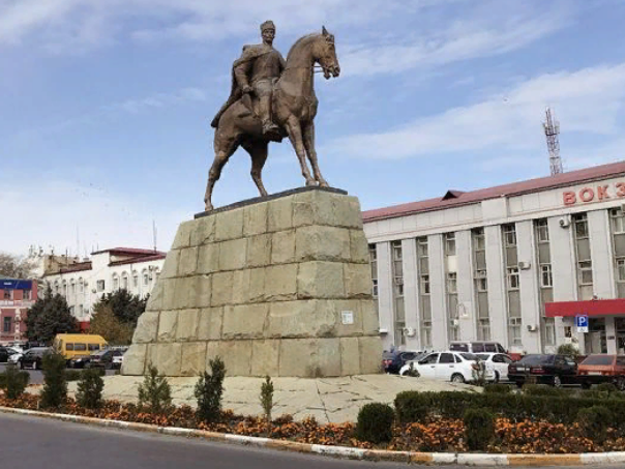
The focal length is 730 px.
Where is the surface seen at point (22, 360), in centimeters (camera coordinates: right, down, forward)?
(-1886, 820, 4744)

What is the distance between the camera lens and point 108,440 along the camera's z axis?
1166cm

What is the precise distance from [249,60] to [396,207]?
36223mm

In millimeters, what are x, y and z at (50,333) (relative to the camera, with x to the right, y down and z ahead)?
(-26213, 9926, 72907)

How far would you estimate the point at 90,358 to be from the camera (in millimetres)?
43586

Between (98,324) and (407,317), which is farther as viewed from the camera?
(98,324)

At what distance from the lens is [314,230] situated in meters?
14.5

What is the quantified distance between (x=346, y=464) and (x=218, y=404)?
3728 mm

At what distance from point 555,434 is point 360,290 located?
220 inches

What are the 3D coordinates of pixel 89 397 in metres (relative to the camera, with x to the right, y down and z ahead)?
(-4.63, 3.37, 15.13)

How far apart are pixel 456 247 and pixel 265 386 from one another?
35764 millimetres

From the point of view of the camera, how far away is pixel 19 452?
34.2ft

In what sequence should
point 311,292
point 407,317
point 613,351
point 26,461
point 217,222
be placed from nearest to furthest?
point 26,461 < point 311,292 < point 217,222 < point 613,351 < point 407,317

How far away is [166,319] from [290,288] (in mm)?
4185

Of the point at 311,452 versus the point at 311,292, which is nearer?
the point at 311,452

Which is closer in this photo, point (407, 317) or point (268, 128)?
point (268, 128)

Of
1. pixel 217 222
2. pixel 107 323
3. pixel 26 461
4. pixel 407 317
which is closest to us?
pixel 26 461

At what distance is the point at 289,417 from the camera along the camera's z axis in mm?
11793

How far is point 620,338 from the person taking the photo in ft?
128

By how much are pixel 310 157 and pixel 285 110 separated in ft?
3.83

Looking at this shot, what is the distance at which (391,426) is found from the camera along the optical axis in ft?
34.6

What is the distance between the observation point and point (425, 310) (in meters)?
48.0

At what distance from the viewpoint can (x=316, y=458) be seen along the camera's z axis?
9.93 metres
